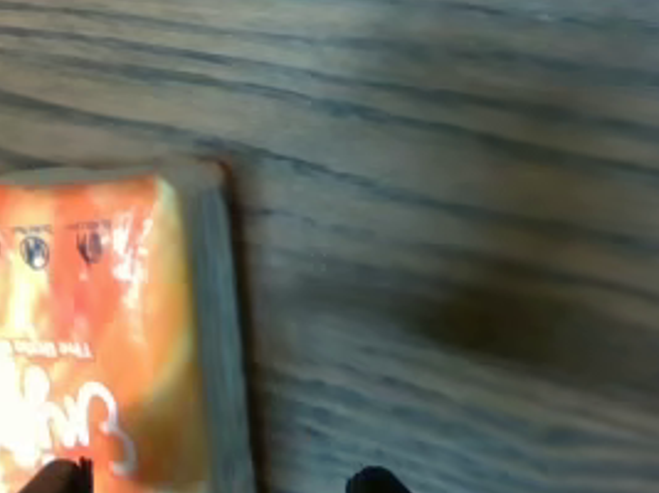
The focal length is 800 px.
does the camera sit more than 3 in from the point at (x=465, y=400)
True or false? true
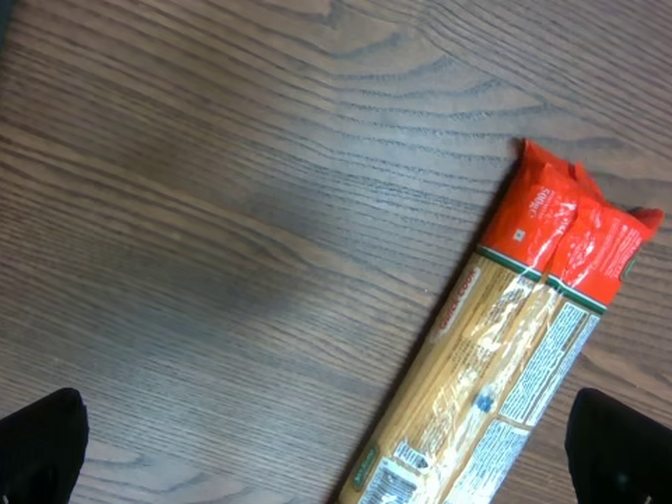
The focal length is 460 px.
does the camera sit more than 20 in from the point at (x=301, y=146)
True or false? false
